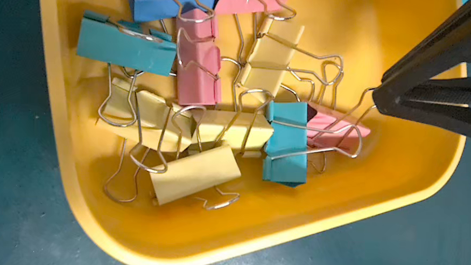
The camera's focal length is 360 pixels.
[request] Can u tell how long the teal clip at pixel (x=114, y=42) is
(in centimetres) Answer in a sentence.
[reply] I'd guess 4.9 cm.
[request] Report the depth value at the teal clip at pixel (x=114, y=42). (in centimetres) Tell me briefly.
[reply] Maybe 18.6 cm.
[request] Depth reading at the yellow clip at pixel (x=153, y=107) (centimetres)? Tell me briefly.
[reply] About 20.2 cm.
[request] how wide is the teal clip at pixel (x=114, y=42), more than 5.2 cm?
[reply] No
